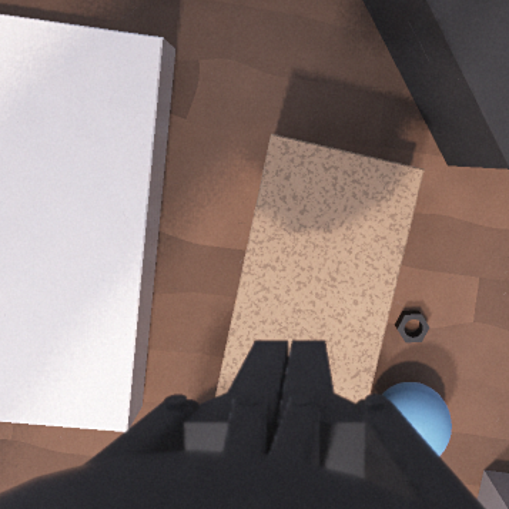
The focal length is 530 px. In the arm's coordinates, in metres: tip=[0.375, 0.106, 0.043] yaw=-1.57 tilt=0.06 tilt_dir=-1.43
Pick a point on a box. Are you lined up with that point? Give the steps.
Box: pixel (324, 257)
Spot straight below the gripper: (290, 280)
Offset right in the image: about 0.016 m
Offset up in the image: about 0.011 m
Image right, in the arm's axes = (cos(yaw), sin(yaw)) = (cos(-1.57), sin(-1.57)) = (0.001, -1.000)
Image up, in the arm's axes = (-sin(yaw), cos(yaw)) = (1.000, 0.001)
Move = offset right * image right + offset up * image up = 0.016 * (0.001, -1.000) + 0.011 * (1.000, 0.001) = (0.011, -0.016) m
New position = tip + move = (0.375, 0.106) + (0.011, -0.016) = (0.386, 0.090) m
Distance to move = sqrt(0.011^2 + (-0.016)^2) = 0.019 m
Lined up (within 0.02 m)? 0.019 < 0.02, so yes
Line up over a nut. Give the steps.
Nut: pixel (418, 332)
Spot straight below the gripper: (290, 280)
Offset right in the image: about 0.072 m
Offset up in the image: about -0.040 m
Image right, in the arm's axes = (cos(yaw), sin(yaw)) = (cos(-1.57), sin(-1.57)) = (0.001, -1.000)
Image up, in the arm's axes = (-sin(yaw), cos(yaw)) = (1.000, 0.001)
Move = offset right * image right + offset up * image up = 0.072 * (0.001, -1.000) + (-0.040) * (1.000, 0.001) = (-0.040, -0.072) m
New position = tip + move = (0.375, 0.106) + (-0.040, -0.072) = (0.335, 0.034) m
Distance to move = sqrt((-0.040)^2 + (-0.072)^2) = 0.082 m
Lined up already (within 0.02 m)? 0.082 >= 0.02, so no
